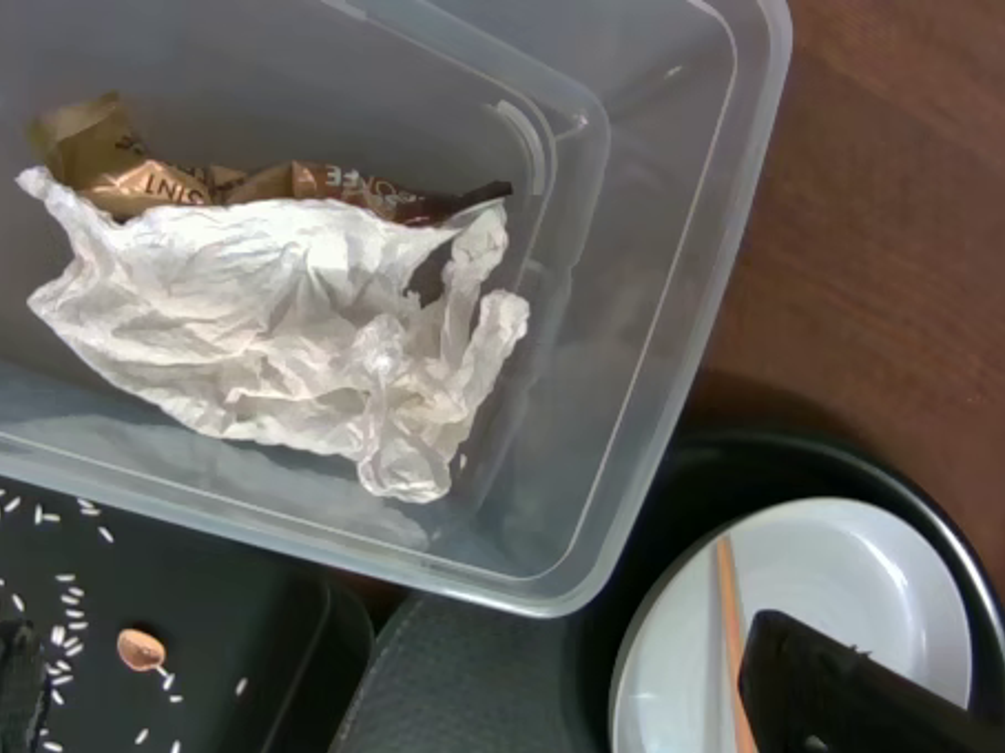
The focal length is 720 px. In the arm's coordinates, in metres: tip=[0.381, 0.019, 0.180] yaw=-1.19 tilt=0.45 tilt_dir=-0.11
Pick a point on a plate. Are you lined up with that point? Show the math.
Plate: at (837, 565)
Going straight down, the gripper lands at: (294, 463)
Gap right in the image ≈ 0.257 m
Gap up in the image ≈ -0.059 m
Image right, in the arm's axes = (cos(yaw), sin(yaw)) = (cos(-1.19), sin(-1.19)) = (0.372, -0.928)
Image up, in the arm's axes = (-sin(yaw), cos(yaw)) = (0.928, 0.372)
Move = gap right × image right + gap up × image up = 0.257 × (0.372, -0.928) + (-0.059) × (0.928, 0.372) = (0.041, -0.260) m
Goal = tip + move = (0.381, 0.019) + (0.041, -0.260) = (0.422, -0.241) m
Distance to move = √(0.041² + (-0.260)²) = 0.263 m
Lined up (within 0.02 m)? 0.263 ≥ 0.02, so no
